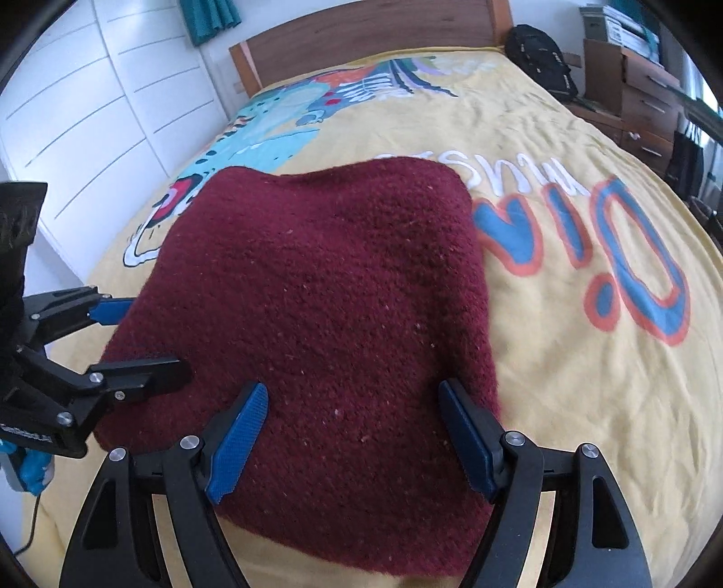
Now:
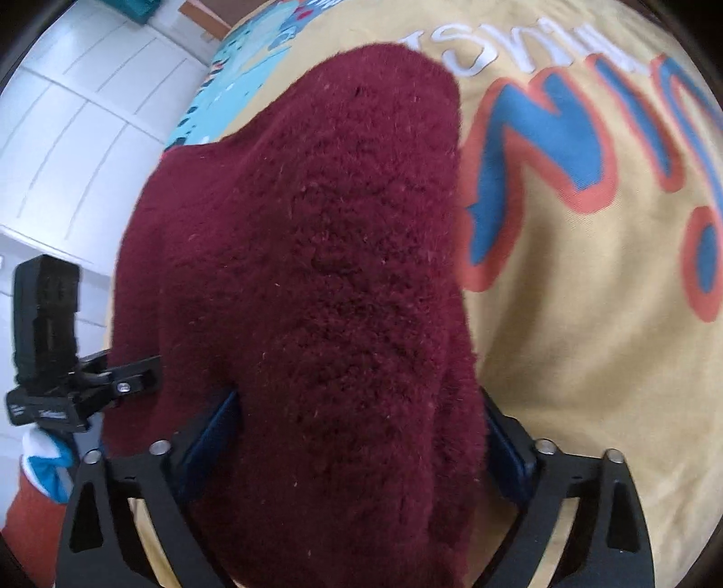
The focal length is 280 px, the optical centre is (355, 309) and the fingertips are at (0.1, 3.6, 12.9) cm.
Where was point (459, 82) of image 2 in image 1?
[470, 197]
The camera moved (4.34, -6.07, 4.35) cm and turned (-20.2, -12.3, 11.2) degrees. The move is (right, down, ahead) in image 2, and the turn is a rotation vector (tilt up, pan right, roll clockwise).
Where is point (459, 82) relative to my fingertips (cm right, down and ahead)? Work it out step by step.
Same point in image 1: (470, 197)
Lens distortion: too large to triangulate
Depth ≈ 11.9 cm
Right of the camera ≈ 6.3 cm
Down from the camera ≈ -13.8 cm
From the fingertips = (right, down, depth) - fingertips = (6.3, -13.8, 11.9) - (0.1, 3.6, 12.9) = (6.2, -17.4, -1.0) cm
Between the fingers? no
